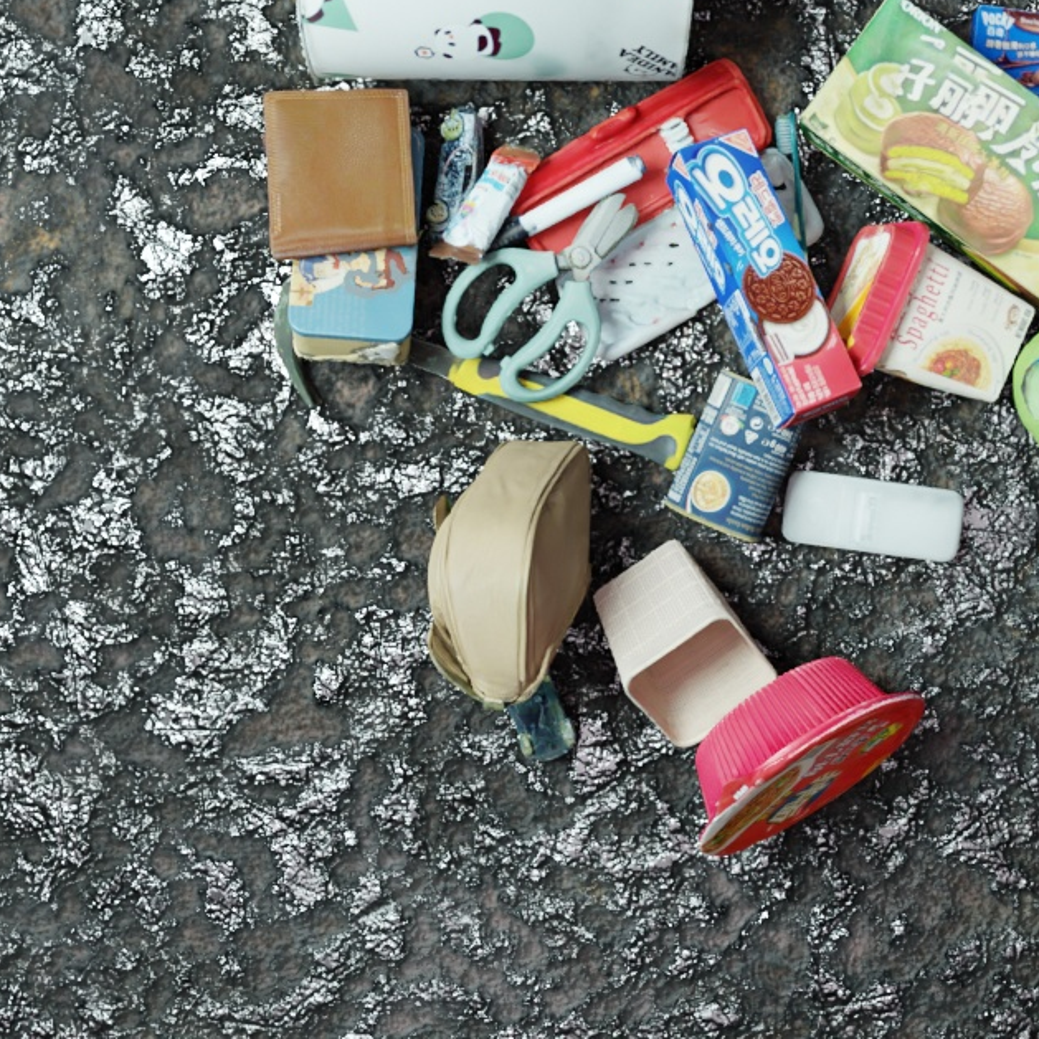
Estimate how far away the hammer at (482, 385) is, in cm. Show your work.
Edge pixels: (274, 336), (681, 464)
Real size across the line of sight ≈ 32.0 cm
Size in pixels = sqrt((681 - 274)^2 + (464 - 336)^2) = 427 px
Focal length ≈ 1520 px
Distance from the camera = focal length * real size / size in pixels = 1520 * 32.0 / 427 = 113.9 cm
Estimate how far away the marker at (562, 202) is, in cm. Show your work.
Edge pixels: (494, 245), (643, 162)
Real size across the line of sight ≈ 12.3 cm
Size in pixels = sqrt((643 - 494)^2 + (245 - 162)^2) = 171 px
Distance from the camera = focal length * real size / size in pixels = 1520 * 12.3 / 171 = 109.3 cm
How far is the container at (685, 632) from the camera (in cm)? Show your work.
Edge pixels: (622, 572), (727, 715)
Real size across the line of sight ≈ 12.8 cm
Size in pixels = sqrt((727 - 622)^2 + (715 - 572)^2) = 177 px
Distance from the camera = focal length * real size / size in pixels = 1520 * 12.8 / 177 = 109.9 cm
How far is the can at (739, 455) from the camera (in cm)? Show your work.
Edge pixels: (762, 389), (703, 525)
Real size across the line of sight ≈ 10.9 cm
Size in pixels = sqrt((762 - 703)^2 + (525 - 389)^2) = 148 px
Distance from the camera = focal length * real size / size in pixels = 1520 * 10.9 / 148 = 111.9 cm
